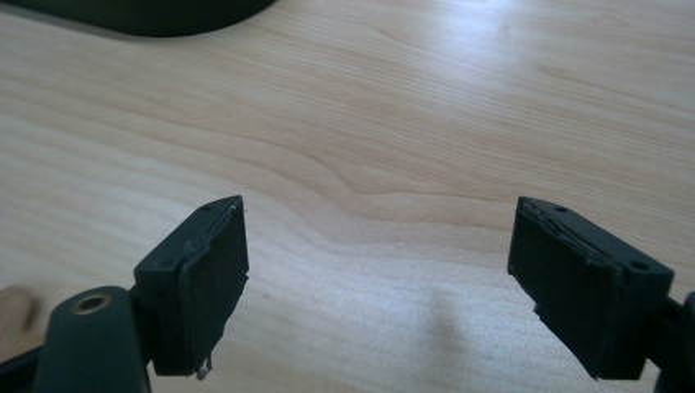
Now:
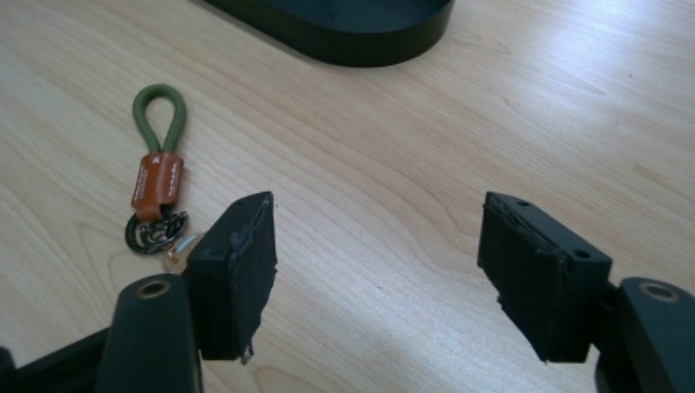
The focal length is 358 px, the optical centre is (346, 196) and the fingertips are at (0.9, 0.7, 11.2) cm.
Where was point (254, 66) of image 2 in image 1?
[59, 61]
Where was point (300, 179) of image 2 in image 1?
[139, 184]
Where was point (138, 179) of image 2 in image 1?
out of view
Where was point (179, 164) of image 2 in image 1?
out of view
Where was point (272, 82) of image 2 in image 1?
[87, 75]
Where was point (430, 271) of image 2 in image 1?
[328, 253]
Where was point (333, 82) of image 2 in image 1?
[169, 57]
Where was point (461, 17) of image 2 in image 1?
out of view
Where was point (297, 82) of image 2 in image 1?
[121, 68]
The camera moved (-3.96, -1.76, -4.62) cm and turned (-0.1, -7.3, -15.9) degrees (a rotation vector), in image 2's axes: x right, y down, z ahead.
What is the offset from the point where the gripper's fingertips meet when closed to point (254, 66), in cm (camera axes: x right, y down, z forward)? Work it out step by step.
Match in image 1: (59, 61)
Lens distortion: small
Without the rotation = (59, 61) rotated by (0.1, 7.3, 15.9) degrees = (169, 9)
Parallax in x = 169 − 254 = -85 px
Pixels from centre = 169 − 346 = -177 px
Depth = (focal length × move right − pixels from centre × move ahead) ÷ parallax = (358 × (-3.96) − (-177) × (-4.62)) ÷ (-85) = (-1417.68 − 817.74) ÷ (-85) = -2235.42 ÷ (-85) = 26.3 cm
Right of the camera = (x − centre x) × depth ÷ focal length = (254 − 346) × 26.3 ÷ 358 = -6.8 cm
Down from the camera = (y − centre y) × depth ÷ focal length = (66 − 196) × 26.3 ÷ 358 = -9.6 cm
From the fingertips = (right, down, depth) − fingertips = (-6.8, -9.6, 26.3) − (0.9, 0.7, 11.2) = (-7.7, -10.3, 15.1) cm
Would the fingertips close on that exact spot? no
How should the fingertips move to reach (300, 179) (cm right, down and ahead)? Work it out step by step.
Match in image 1: (139, 184)
Lens distortion: small
Without the rotation = (139, 184) rotated by (0.1, 7.3, 15.9) degrees = (206, 137)
Parallax in x = 206 − 300 = -94 px
Pixels from centre = 206 − 346 = -140 px
Depth = (focal length × move right − pixels from centre × move ahead) ÷ parallax = (358 × (-3.96) − (-140) × (-4.62)) ÷ (-94) = (-1417.68 − 646.8) ÷ (-94) = -2064.48 ÷ (-94) = 22.0 cm
Right of the camera = (x − centre x) × depth ÷ focal length = (300 − 346) × 22.0 ÷ 358 = -2.8 cm
Down from the camera = (y − centre y) × depth ÷ focal length = (179 − 196) × 22.0 ÷ 358 = -1.0 cm
From the fingertips = (right, down, depth) − fingertips = (-2.8, -1.0, 22.0) − (0.9, 0.7, 11.2) = (-3.7, -1.7, 10.8) cm
Would the fingertips close on that exact spot? no
